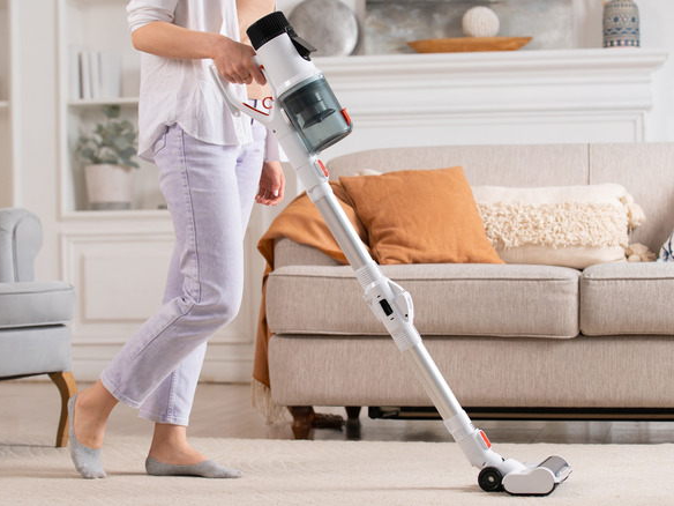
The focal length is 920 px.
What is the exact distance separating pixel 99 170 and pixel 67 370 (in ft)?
5.90

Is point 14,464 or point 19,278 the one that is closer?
point 14,464

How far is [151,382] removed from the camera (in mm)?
1553

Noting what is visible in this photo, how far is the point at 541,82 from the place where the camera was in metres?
3.50

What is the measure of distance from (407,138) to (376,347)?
1551 mm

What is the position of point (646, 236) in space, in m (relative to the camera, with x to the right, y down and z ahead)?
(0.91, -0.05, 2.72)

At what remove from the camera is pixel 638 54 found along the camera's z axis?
3413 mm

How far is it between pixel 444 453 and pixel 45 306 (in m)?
0.95

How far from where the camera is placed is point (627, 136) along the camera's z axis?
3476 millimetres

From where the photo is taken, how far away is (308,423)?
2302mm

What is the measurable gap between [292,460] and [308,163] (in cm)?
73

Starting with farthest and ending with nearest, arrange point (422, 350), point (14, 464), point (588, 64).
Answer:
point (588, 64), point (14, 464), point (422, 350)

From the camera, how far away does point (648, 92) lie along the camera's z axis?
11.4ft

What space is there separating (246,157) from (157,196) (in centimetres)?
245

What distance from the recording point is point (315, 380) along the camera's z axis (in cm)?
220

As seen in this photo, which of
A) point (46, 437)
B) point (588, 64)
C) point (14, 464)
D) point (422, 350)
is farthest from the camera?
point (588, 64)

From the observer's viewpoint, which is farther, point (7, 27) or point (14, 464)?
point (7, 27)

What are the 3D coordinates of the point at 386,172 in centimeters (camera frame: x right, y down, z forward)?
(15, -24, 274)

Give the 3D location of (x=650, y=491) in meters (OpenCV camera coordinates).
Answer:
(0.52, 0.39, 1.52)

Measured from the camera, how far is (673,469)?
1715 mm

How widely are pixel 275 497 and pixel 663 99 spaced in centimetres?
269

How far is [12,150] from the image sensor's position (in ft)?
12.6

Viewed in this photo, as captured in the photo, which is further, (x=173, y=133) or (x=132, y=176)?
(x=132, y=176)
